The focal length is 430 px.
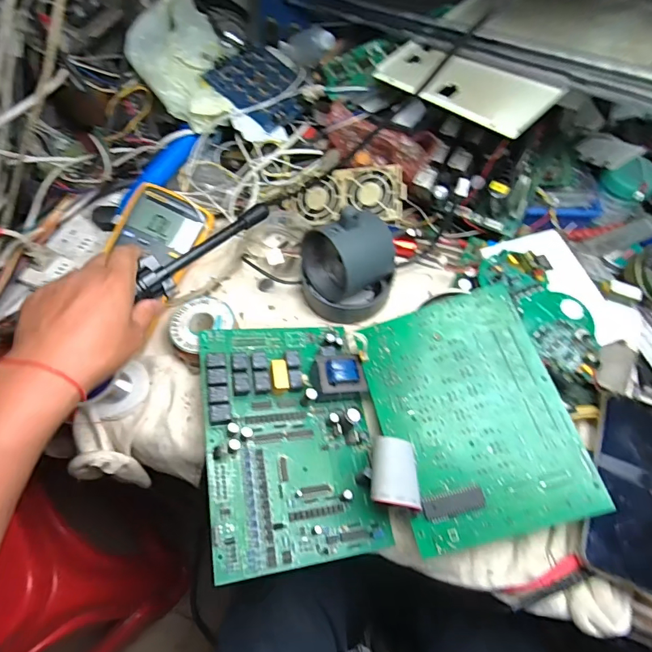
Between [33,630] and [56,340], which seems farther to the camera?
[33,630]

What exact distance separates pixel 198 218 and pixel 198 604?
2.794ft

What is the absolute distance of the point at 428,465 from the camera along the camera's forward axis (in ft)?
1.287

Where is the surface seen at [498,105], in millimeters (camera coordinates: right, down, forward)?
(164, -209, 413)

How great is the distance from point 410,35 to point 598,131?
0.282 metres

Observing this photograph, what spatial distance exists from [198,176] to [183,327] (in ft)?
0.745

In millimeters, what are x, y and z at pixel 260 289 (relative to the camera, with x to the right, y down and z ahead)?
(-79, -44, 524)

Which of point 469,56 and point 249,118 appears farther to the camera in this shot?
point 249,118

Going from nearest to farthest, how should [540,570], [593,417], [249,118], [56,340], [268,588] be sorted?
[56,340] → [540,570] → [593,417] → [268,588] → [249,118]

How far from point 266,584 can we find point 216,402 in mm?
246

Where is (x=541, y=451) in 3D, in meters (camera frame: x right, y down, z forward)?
(0.187, 0.109, 0.377)

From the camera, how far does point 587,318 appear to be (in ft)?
1.476

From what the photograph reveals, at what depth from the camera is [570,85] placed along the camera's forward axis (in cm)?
39.8

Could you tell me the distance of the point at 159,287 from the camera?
0.406 metres

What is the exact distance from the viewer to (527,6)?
47.7 centimetres

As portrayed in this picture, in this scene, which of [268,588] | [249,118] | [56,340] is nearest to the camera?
[56,340]

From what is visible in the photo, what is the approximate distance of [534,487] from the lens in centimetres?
36.9

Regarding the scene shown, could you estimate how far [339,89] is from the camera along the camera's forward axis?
1.664 ft

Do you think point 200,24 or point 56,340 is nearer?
point 56,340

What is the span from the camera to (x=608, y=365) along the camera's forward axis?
0.446 meters

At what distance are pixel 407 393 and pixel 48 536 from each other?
56.8cm

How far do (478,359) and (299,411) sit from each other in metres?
0.181

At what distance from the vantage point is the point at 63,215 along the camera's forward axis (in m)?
0.534
